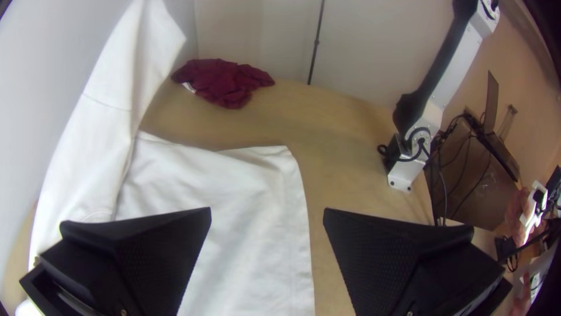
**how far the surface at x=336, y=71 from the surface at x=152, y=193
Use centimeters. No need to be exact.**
122 centimeters.

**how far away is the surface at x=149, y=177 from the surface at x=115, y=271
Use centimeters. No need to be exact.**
29 centimeters.

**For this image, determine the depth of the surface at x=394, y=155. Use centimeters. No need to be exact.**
30 centimeters.

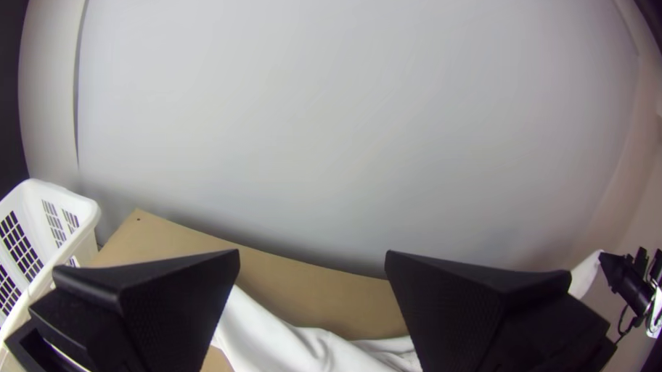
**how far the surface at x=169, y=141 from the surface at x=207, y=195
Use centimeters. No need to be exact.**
15 centimeters.

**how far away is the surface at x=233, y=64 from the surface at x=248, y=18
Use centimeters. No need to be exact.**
9 centimeters.

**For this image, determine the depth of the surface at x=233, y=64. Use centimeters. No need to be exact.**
39 centimeters.

